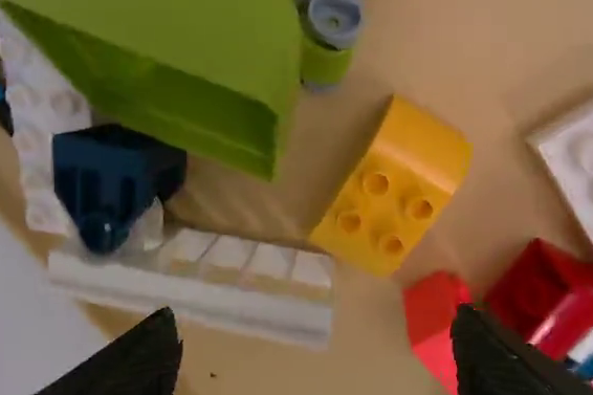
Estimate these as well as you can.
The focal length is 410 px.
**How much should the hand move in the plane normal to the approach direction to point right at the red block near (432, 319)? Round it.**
Right by 4 centimeters, down by 4 centimeters

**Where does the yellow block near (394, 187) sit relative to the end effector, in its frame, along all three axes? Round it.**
Right by 2 centimeters, up by 1 centimeter, forward by 5 centimeters

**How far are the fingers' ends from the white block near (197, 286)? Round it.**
Around 5 centimeters

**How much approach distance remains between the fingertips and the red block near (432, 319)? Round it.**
Around 4 centimeters

